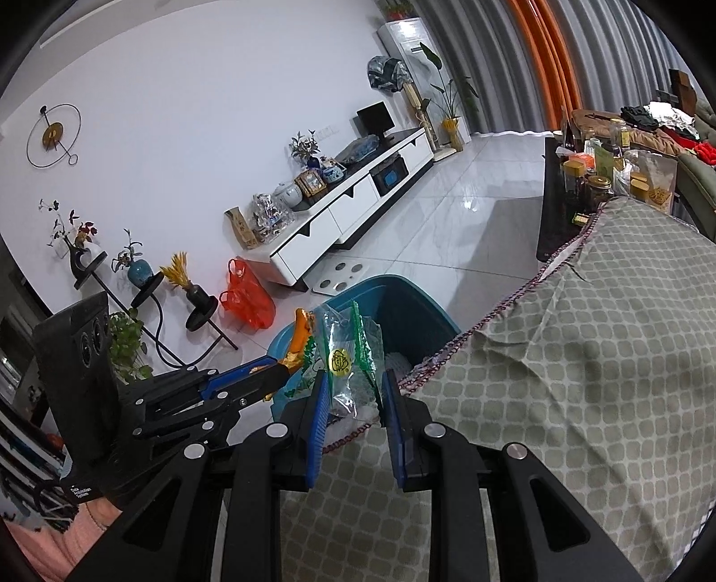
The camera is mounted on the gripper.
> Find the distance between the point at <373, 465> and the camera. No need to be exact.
13 cm
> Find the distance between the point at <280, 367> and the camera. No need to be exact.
18 cm
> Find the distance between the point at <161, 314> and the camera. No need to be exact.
123 cm
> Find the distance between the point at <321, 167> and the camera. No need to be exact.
176 cm
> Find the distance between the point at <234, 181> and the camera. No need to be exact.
149 cm
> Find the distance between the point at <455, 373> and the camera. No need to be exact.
15 cm
